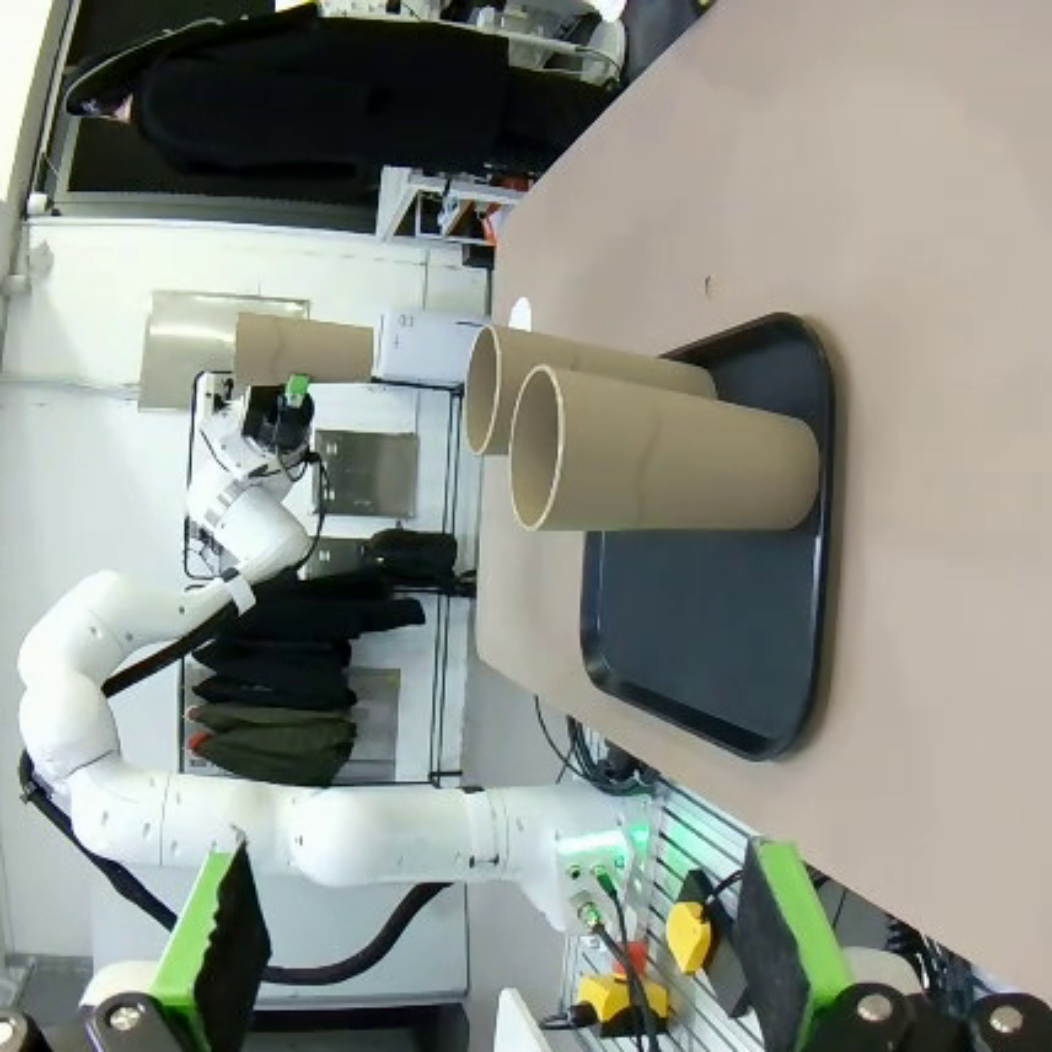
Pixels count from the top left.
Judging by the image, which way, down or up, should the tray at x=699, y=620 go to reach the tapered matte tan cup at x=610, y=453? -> up
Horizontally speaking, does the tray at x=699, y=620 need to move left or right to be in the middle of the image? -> left
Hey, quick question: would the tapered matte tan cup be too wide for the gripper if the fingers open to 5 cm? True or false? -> true
